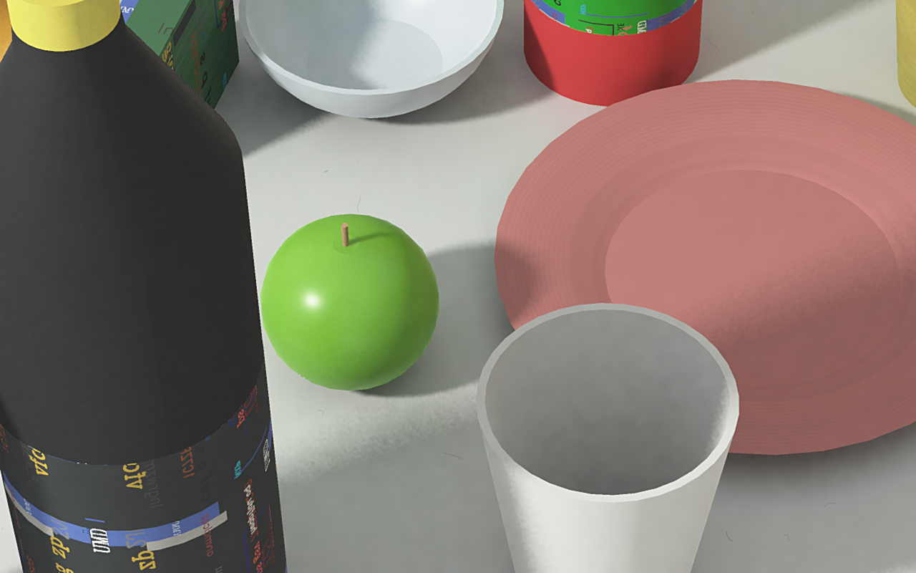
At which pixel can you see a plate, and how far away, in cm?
[740, 246], 107.9 cm

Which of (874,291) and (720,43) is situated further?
(720,43)

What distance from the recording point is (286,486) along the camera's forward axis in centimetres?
100.4

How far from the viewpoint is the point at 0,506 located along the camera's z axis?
1.001m

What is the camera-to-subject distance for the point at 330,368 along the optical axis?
1003mm

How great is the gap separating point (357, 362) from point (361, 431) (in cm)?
3.4

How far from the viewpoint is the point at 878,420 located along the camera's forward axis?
1.003 m

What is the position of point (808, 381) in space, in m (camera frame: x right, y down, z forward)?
(0.133, 0.036, 1.028)

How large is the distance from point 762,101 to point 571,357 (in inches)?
8.76

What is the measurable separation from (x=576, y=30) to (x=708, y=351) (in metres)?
0.236

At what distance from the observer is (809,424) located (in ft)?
3.294

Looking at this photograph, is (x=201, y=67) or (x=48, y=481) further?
(x=201, y=67)

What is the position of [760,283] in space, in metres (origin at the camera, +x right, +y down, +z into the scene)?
(0.119, -0.001, 1.065)

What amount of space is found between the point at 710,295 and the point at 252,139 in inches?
8.24

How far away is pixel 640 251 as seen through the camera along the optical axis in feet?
3.538

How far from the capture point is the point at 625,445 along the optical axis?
972 mm

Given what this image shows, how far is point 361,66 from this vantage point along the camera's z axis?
1.156 m

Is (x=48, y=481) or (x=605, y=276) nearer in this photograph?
(x=48, y=481)
